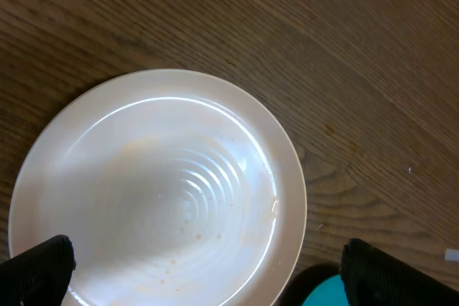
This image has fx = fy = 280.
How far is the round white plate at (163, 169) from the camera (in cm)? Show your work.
True size ≈ 18.4 cm
Edges: (14, 187), (305, 187)
Size in pixels = 305 - 14 = 291 px
Depth = focal length · true size / size in pixels = 280 · 18.4 / 291 = 17.7 cm
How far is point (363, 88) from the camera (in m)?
0.260
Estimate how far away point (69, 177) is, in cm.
17.2
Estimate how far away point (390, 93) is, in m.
0.271
